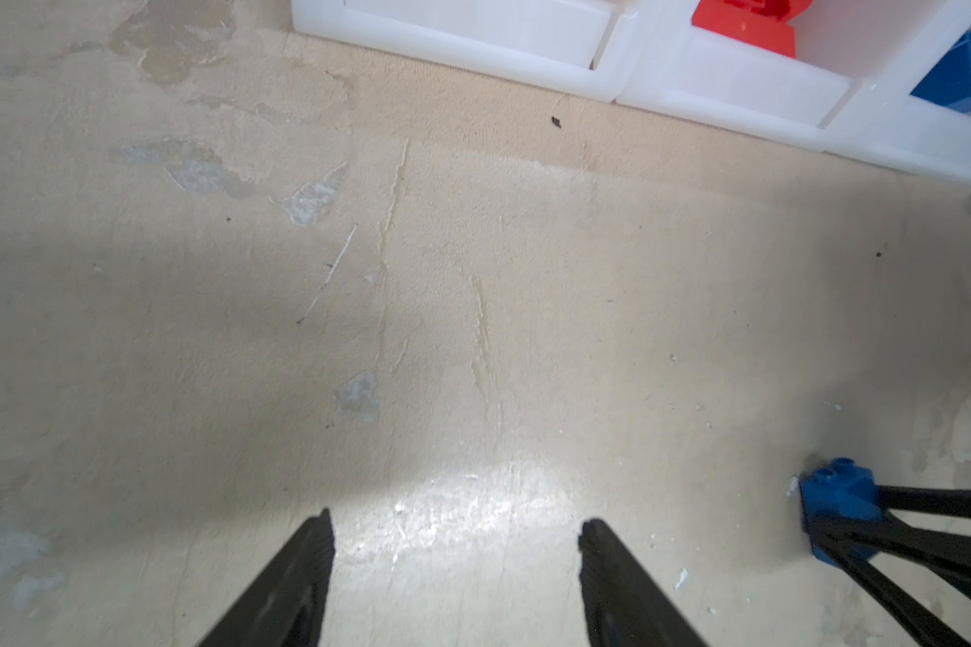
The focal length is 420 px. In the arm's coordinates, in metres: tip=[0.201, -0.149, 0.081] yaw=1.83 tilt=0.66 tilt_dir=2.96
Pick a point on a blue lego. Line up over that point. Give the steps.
Blue lego: pixel (839, 487)
Spot straight below the gripper: (408, 473)
Offset right in the image ≈ 0.209 m
Offset up in the image ≈ -0.019 m
Image right, in the arm's axes = (cos(yaw), sin(yaw)) = (cos(1.83), sin(1.83)) = (-0.256, 0.967)
Image up, in the arm's axes = (-sin(yaw), cos(yaw)) = (-0.967, -0.256)
Move = offset right × image right + offset up × image up = 0.209 × (-0.256, 0.967) + (-0.019) × (-0.967, -0.256) = (-0.035, 0.207) m
Goal = tip + move = (0.201, -0.149) + (-0.035, 0.207) = (0.166, 0.058) m
Distance to move = √((-0.035)² + 0.207²) = 0.210 m
Lined up before moving (within 0.02 m)? 0.210 ≥ 0.02, so no
